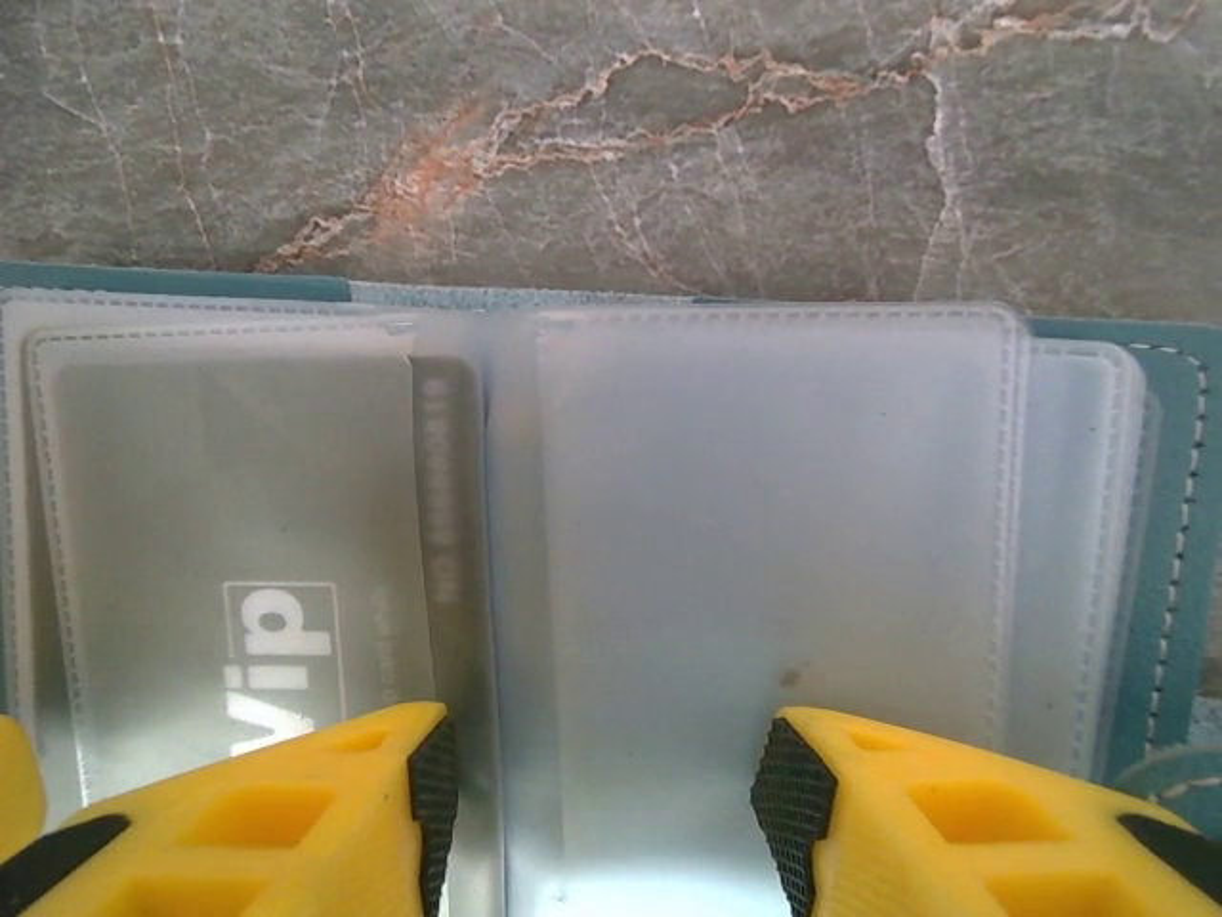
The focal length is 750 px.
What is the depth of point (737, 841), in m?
0.090
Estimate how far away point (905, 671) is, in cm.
8.5
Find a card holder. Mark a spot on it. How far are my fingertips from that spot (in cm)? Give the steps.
Where the fingertips would meet: pixel (621, 733), depth: about 9.3 cm
Card holder: pixel (739, 495), depth: about 8.4 cm
Forward = object depth - fingertip depth = 8.4 - 9.3 = -0.9 cm
Right of the fingertips: about 1.3 cm
Down from the fingertips: about -3.0 cm
Distance = sqrt(forward^2 + right^2 + down^2) = sqrt((-0.9)^2 + 1.3^2 + (-3.0)^2) = 3.4 cm
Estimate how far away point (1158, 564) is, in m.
0.081
